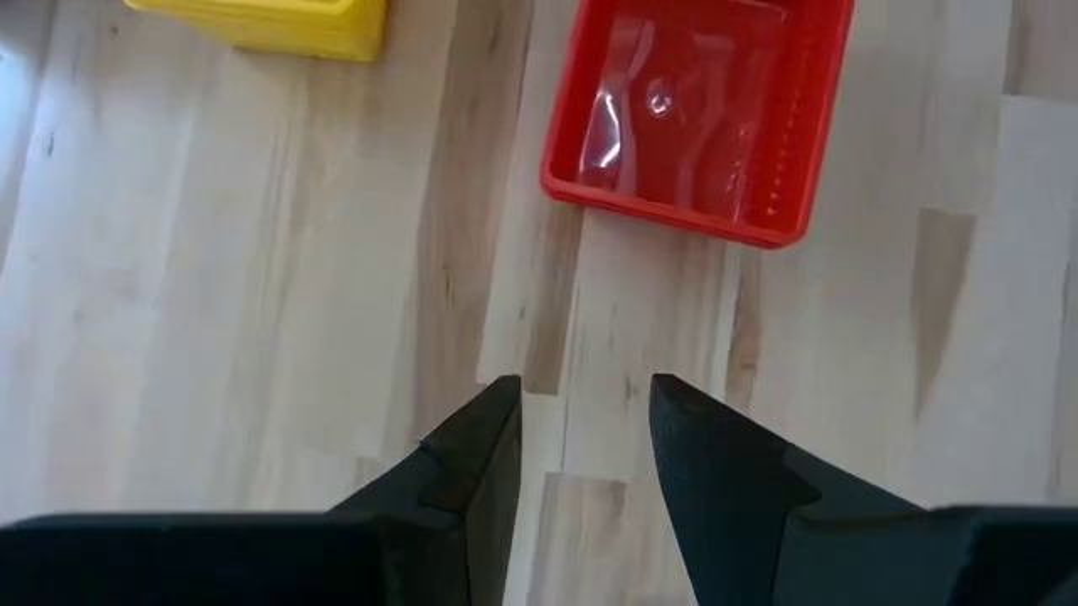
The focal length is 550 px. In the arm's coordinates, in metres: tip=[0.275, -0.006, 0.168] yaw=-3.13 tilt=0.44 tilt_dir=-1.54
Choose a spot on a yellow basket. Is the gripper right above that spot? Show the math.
Yellow basket: at (324, 27)
Where the gripper would land: (567, 374)
Gap right in the picture ≈ -0.113 m
Gap up in the picture ≈ 0.161 m
Picture right, in the arm's axes = (cos(yaw), sin(yaw)) = (cos(-3.13), sin(-3.13)) = (-1.000, -0.012)
Picture up, in the arm's axes = (-sin(yaw), cos(yaw)) = (0.012, -1.000)
Move = gap right * picture right + gap up * picture up = -0.113 * (-1.000, -0.012) + 0.161 * (0.012, -1.000) = (0.115, -0.160) m
Target = tip + move = (0.275, -0.006) + (0.115, -0.160) = (0.390, -0.166) m
Length of the move = sqrt(0.115^2 + (-0.160)^2) = 0.197 m
Lined up (within 0.02 m)? 0.197 >= 0.02, so no
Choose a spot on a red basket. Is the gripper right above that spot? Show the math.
Red basket: at (686, 140)
Where the gripper would land: (567, 374)
Gap right in the picture ≈ 0.067 m
Gap up in the picture ≈ 0.129 m
Picture right, in the arm's axes = (cos(yaw), sin(yaw)) = (cos(-3.13), sin(-3.13)) = (-1.000, -0.012)
Picture up, in the arm's axes = (-sin(yaw), cos(yaw)) = (0.012, -1.000)
Move = gap right * picture right + gap up * picture up = 0.067 * (-1.000, -0.012) + 0.129 * (0.012, -1.000) = (-0.065, -0.130) m
Target = tip + move = (0.275, -0.006) + (-0.065, -0.130) = (0.210, -0.136) m
Length of the move = sqrt((-0.065)^2 + (-0.130)^2) = 0.145 m
Lined up (within 0.02 m)? 0.145 >= 0.02, so no
